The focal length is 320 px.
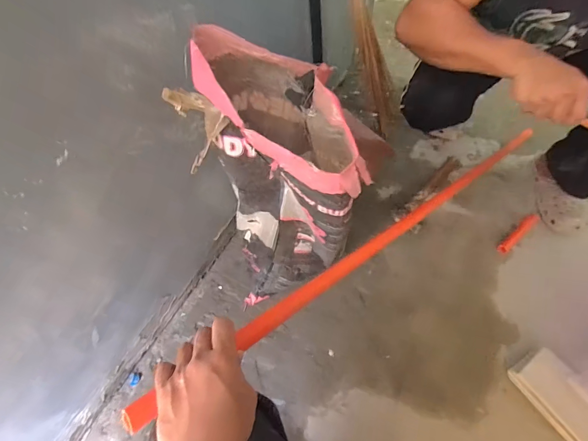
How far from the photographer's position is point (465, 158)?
3.351ft

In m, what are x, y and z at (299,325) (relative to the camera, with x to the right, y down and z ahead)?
(0.013, 0.254, 0.771)

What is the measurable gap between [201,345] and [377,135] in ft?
2.891

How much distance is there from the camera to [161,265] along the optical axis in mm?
699

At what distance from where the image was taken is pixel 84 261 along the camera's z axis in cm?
53.2

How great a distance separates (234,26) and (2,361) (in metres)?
0.791

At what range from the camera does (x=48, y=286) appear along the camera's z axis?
0.487 meters

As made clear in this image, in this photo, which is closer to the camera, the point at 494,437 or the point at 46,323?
the point at 46,323

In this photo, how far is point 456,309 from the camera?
774 millimetres

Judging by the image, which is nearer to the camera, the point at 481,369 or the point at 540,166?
the point at 481,369

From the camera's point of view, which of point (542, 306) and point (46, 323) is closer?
point (46, 323)

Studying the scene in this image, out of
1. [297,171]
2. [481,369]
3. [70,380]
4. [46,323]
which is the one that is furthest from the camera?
[481,369]

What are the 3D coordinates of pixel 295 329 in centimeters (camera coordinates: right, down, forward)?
(0.4, 26.1, 76.8)

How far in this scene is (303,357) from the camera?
74.2 cm

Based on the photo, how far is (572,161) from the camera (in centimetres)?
78.1

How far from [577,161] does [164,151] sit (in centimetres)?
93.5

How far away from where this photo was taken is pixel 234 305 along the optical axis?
2.697 ft

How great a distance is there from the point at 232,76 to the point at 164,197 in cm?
26.8

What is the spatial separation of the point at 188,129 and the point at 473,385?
2.631 ft

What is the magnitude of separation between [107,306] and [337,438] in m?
0.526

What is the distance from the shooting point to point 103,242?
55.2 centimetres

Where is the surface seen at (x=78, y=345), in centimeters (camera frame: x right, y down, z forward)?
(-38.5, 22.4, 57.5)

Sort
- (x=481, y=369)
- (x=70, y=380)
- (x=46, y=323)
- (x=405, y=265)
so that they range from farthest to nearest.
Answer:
1. (x=405, y=265)
2. (x=481, y=369)
3. (x=70, y=380)
4. (x=46, y=323)
